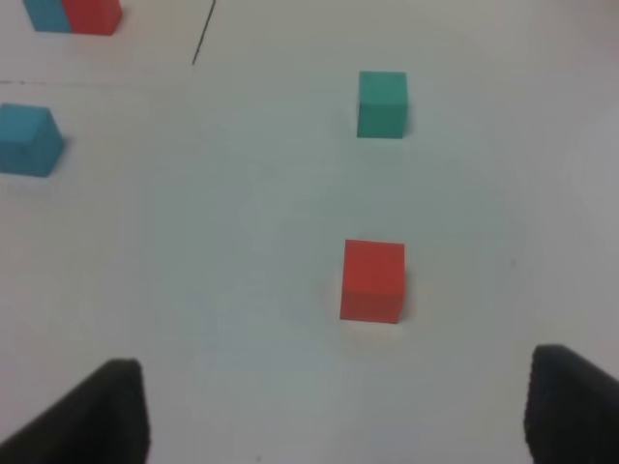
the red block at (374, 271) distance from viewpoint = 38 centimeters
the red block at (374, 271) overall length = 5 centimeters
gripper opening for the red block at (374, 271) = 4 centimeters
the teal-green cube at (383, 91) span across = 4 centimeters
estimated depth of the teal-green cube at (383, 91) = 50 centimeters
